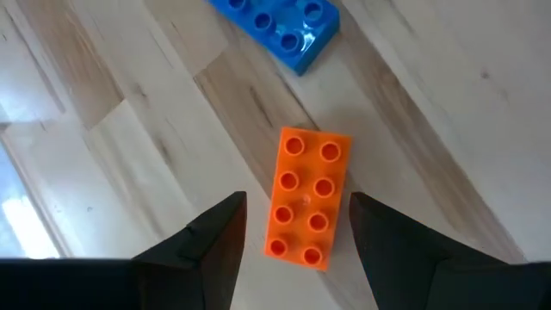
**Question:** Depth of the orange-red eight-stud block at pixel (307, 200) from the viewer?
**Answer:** 12.4 centimetres

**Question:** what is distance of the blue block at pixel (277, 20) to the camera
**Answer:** 12.5 centimetres

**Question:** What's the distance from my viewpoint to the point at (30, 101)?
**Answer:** 18.8 centimetres

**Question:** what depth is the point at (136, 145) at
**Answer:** 16.8 centimetres

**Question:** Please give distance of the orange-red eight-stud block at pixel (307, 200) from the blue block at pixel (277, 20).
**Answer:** 8.2 centimetres

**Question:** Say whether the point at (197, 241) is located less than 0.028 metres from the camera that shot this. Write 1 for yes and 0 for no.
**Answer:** 0

